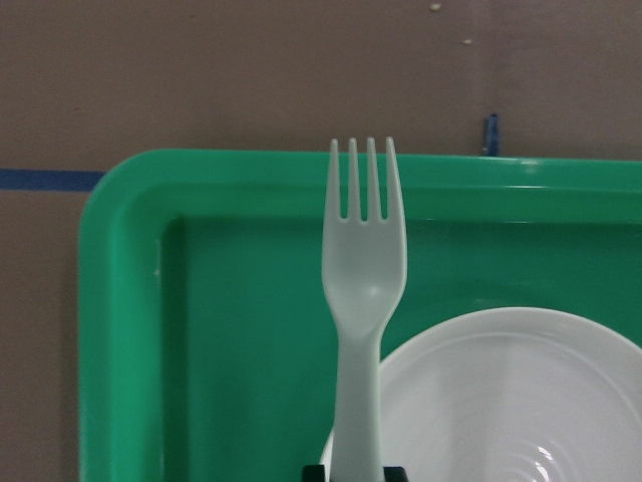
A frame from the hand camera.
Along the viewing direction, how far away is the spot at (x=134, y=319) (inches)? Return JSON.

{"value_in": 7.9}

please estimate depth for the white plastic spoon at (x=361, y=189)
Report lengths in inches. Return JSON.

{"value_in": null}

